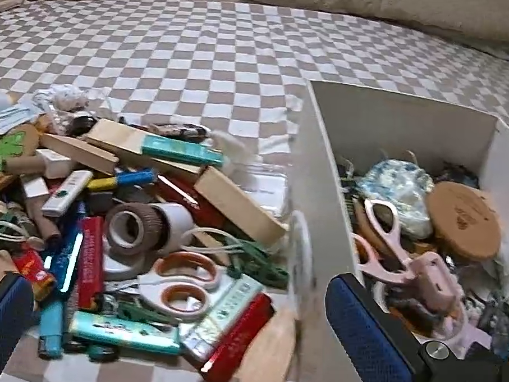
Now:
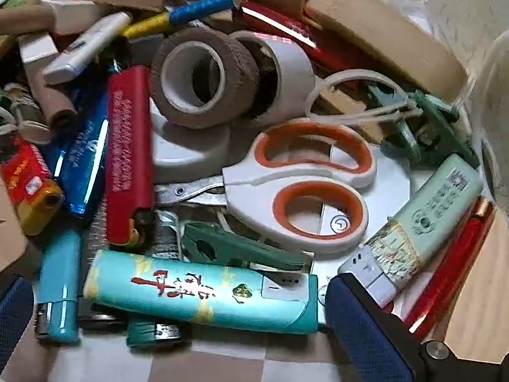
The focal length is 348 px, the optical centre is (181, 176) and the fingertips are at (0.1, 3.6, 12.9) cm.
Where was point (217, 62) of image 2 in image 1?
[138, 222]
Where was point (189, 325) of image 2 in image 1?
[118, 347]
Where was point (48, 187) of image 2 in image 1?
[50, 277]
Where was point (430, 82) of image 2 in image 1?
[255, 234]
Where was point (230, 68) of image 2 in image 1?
[145, 225]
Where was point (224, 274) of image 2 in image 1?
[135, 325]
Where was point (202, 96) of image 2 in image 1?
[130, 236]
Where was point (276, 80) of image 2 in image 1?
[169, 232]
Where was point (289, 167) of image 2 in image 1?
[171, 277]
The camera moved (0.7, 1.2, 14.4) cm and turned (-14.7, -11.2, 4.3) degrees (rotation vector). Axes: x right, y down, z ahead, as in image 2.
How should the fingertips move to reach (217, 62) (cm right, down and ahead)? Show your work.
In image 1: (138, 222)
Lens distortion: too large to triangulate
Depth: about 13.1 cm
Right of the camera: about 1.4 cm
Down from the camera: about -4.5 cm
Offset = (right, down, depth) - fingertips = (1.4, -4.5, 13.1) - (0.1, 3.6, 12.9) = (1.3, -8.1, 0.2) cm
Between the fingers? no
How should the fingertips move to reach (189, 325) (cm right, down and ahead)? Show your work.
In image 1: (118, 347)
Lens distortion: too large to triangulate
Depth: about 11.6 cm
Right of the camera: about 0.3 cm
Down from the camera: about 5.3 cm
Offset = (right, down, depth) - fingertips = (0.3, 5.3, 11.6) - (0.1, 3.6, 12.9) = (0.2, 1.7, -1.3) cm
Between the fingers? maybe
